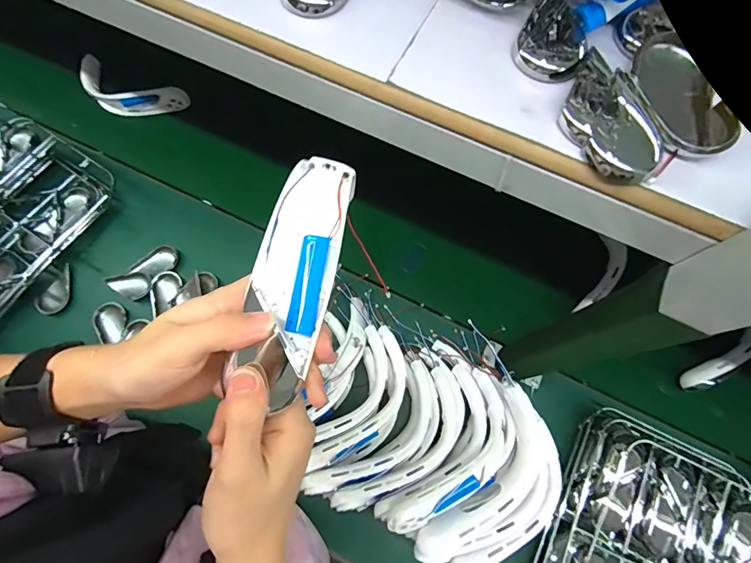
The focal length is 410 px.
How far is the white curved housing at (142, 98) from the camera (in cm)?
80.6
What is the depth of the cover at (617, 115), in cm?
27.5
